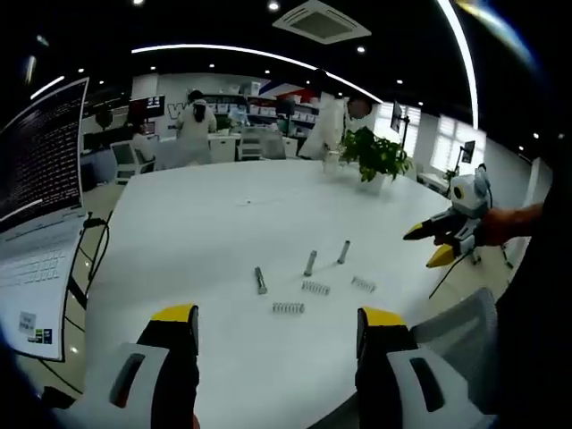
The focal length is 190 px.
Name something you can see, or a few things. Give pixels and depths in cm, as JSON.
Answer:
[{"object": "potted plant", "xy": [375, 156], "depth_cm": 78.7}, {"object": "springs", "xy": [315, 286], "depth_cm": 34.4}]

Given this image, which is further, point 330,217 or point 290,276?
point 330,217

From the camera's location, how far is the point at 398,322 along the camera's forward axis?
7.1 cm

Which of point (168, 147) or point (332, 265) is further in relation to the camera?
point (168, 147)

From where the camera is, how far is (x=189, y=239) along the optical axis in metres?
0.423

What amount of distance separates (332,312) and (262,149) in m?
2.698

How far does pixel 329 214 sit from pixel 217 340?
1.706ft

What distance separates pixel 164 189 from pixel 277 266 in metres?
0.613

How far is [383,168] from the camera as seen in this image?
0.806 m

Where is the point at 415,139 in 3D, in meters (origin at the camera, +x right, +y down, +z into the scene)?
(3.902, -2.428, 4.104)

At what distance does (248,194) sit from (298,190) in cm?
21.9

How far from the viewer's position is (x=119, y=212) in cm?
48.3

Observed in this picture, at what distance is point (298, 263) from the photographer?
1.320 ft

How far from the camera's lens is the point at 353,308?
0.303m

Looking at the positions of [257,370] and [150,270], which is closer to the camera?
[257,370]

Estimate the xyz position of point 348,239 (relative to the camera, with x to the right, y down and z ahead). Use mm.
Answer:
(188, 45, 508)

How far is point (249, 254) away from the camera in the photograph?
0.409 metres

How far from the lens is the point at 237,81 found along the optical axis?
447.0cm
